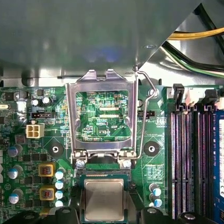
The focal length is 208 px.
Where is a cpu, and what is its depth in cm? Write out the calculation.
Location: (104, 199)
Edges: (104, 178), (104, 222)
Apparent size = 222 − 178 = 44 px
Physical size ≈ 3.4 cm
Distance = focal length × physical size / apparent size = 208 × 3.4 / 44 = 16.1 cm
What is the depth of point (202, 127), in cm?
15.5
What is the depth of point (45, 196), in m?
0.16
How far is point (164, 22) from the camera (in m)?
0.07
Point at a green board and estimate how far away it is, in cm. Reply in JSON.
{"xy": [5, 143], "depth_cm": 16.4}
